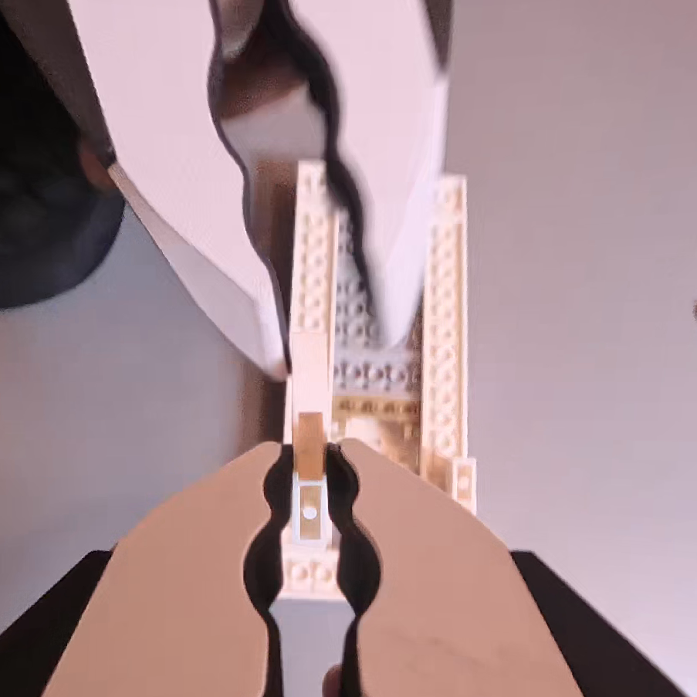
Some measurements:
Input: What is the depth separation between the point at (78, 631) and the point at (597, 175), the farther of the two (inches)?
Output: 8.6 in
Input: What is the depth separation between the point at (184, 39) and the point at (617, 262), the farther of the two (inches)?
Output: 5.4 in
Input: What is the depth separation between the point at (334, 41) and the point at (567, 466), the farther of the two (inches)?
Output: 3.6 in
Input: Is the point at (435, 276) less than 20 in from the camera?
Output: Yes
